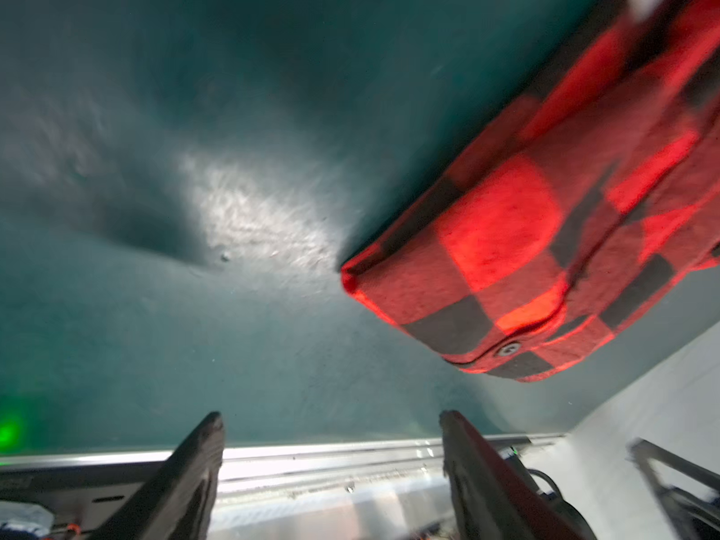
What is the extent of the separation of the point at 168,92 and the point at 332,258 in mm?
81

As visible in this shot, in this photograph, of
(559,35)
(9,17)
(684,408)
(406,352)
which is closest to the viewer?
(9,17)

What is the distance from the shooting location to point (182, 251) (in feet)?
0.34

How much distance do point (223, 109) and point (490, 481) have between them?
0.11 meters

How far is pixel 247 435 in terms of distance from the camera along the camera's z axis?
0.653ft

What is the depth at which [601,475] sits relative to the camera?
645 mm

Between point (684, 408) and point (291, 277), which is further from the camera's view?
point (684, 408)

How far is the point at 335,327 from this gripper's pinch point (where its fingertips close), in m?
0.07

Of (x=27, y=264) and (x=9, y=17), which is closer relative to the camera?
(x=9, y=17)

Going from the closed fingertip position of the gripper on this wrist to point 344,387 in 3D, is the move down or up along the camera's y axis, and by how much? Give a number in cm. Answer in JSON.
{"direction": "down", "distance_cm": 2.6}

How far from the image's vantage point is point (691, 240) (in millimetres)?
166

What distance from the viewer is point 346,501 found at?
1.237 ft

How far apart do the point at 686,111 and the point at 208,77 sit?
175 millimetres

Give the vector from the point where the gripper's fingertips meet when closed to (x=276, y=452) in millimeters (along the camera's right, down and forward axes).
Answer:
(-56, 83, 137)

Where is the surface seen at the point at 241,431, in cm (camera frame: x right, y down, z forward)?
(-7.8, 9.9, 19.3)

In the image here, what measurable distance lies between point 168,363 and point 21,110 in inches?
4.03

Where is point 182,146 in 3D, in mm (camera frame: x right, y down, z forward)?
(-53, -34, 84)

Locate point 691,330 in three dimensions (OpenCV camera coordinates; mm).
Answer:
(515, 88, 523)

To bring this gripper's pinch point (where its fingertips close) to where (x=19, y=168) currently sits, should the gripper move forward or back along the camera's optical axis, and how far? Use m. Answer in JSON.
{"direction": "back", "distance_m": 0.023}

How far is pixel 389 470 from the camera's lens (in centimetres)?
37.5

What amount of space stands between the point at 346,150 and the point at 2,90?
90 mm

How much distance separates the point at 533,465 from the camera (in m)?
0.72

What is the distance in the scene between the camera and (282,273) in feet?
0.42

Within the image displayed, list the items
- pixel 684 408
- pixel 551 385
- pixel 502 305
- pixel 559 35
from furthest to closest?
pixel 684 408
pixel 551 385
pixel 502 305
pixel 559 35

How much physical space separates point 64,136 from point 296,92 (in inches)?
2.48

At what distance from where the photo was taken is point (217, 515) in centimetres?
25.9

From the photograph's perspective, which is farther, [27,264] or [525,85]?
[525,85]
